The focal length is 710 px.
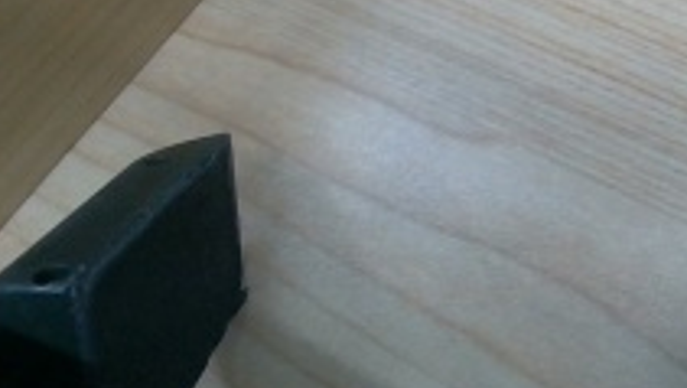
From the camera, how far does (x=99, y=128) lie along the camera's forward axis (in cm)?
11.9

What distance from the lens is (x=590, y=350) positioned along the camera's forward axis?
0.308ft

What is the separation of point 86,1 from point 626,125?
0.08 metres

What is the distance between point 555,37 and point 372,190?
4.1cm

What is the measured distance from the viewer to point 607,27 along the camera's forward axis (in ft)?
0.37

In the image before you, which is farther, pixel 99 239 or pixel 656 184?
pixel 656 184

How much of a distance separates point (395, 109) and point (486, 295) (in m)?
0.03

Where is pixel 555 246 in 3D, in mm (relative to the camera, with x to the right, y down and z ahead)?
(31, 8, 100)

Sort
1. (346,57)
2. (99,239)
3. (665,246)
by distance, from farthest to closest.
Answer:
(346,57) → (665,246) → (99,239)

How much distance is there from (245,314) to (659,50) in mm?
77

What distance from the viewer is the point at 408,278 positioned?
0.10m

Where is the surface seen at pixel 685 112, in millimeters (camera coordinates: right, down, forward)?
(54, -13, 105)

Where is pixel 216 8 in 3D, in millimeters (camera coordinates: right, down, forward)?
(-22, -33, 126)

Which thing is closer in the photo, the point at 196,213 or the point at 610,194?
the point at 196,213

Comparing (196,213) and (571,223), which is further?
(571,223)

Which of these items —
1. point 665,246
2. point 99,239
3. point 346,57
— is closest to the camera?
point 99,239

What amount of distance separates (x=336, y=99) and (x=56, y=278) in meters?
0.06

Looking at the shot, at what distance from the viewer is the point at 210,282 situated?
0.274 feet

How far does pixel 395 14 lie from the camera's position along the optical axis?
0.396 feet

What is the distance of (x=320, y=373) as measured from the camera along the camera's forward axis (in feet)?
0.32

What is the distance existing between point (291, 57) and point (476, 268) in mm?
48

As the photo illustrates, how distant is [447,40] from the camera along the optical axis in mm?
117

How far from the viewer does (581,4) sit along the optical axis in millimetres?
116
